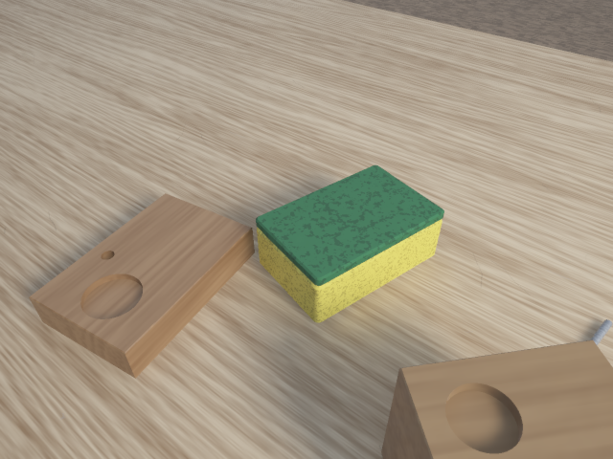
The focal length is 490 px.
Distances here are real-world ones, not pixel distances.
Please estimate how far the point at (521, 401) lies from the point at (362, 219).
13 centimeters
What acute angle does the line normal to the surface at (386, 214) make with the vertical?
0 degrees
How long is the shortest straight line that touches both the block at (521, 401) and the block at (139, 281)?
12 centimeters
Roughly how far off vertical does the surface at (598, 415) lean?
90 degrees
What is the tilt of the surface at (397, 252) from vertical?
1 degree
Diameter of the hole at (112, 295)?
3 centimeters
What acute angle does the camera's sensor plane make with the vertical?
41 degrees
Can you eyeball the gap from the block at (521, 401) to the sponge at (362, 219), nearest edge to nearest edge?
7 centimeters
